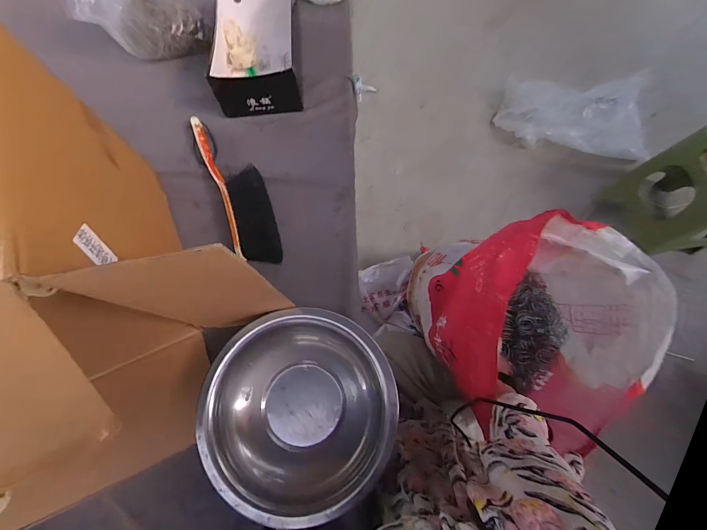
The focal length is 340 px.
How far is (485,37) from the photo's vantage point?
138.5 centimetres

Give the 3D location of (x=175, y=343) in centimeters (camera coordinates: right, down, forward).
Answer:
(-29.9, 13.2, 56.4)

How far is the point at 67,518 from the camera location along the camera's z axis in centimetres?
48.0

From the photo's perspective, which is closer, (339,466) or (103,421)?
(103,421)

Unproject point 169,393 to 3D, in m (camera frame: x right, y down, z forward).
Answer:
(-0.300, 0.209, 0.547)

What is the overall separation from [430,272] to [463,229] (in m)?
0.647

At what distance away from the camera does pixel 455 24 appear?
4.911ft

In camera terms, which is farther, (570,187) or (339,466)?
(570,187)

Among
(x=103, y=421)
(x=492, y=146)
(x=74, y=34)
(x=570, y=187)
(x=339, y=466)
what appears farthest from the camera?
(x=492, y=146)

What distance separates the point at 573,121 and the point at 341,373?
1.085m

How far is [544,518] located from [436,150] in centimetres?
131.3

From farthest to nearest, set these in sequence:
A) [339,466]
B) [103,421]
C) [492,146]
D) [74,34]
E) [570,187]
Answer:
[492,146]
[570,187]
[74,34]
[339,466]
[103,421]

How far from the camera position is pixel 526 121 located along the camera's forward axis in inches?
44.75

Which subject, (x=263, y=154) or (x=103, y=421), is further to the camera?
(x=263, y=154)

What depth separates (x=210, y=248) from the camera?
29.2 centimetres

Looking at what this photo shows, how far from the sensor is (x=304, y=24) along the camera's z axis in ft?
2.704

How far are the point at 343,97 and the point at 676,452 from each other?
762 mm

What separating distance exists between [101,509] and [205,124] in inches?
27.33

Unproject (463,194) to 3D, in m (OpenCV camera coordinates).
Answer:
(0.421, -0.271, 1.288)

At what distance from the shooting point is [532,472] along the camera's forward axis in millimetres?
285

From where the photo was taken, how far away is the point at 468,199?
1.268 m

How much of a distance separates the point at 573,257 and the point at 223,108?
0.732m

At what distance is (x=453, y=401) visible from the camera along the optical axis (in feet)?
2.272
